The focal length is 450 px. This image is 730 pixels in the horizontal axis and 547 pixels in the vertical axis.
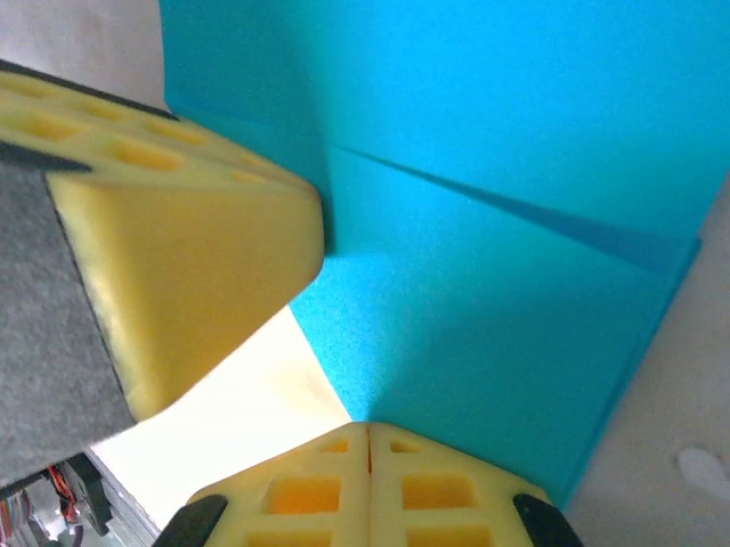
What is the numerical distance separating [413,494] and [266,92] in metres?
0.072

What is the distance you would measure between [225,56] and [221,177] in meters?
0.031

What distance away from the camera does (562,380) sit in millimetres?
61

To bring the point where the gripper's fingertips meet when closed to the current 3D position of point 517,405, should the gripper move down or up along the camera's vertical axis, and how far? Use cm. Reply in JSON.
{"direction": "up", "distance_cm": 1.6}

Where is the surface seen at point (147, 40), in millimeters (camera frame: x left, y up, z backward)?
(47, 51, -96)

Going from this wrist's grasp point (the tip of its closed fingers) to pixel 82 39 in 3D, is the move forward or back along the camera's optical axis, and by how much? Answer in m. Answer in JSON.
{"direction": "forward", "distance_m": 0.019}

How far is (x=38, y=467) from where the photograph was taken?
2.43 inches

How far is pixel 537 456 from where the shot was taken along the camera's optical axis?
0.223 ft

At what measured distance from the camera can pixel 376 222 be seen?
0.072m

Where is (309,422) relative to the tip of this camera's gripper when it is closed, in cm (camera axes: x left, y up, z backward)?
(1.4, 0.0, -1.6)

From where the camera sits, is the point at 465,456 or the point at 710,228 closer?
the point at 710,228

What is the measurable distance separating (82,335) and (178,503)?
0.607ft

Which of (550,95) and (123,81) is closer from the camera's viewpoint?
(550,95)

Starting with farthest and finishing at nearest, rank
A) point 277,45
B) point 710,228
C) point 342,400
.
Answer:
point 342,400, point 277,45, point 710,228

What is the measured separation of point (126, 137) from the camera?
0.066 metres

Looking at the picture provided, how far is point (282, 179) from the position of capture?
0.250 feet

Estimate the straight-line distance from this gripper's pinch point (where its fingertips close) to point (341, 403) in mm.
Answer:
11

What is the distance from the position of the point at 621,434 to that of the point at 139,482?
248mm

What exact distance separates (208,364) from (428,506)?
0.042 meters

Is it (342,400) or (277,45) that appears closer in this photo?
(277,45)

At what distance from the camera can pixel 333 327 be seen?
88mm

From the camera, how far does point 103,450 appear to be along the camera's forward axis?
0.863 ft

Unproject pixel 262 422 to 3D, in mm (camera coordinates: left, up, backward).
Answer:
(28, -40, -124)

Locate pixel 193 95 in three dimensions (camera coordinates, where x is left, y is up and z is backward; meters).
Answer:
(0.035, 0.037, -0.091)

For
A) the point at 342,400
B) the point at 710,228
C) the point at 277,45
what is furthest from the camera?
the point at 342,400

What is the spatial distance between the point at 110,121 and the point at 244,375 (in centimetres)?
7.1

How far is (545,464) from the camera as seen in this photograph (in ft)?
0.222
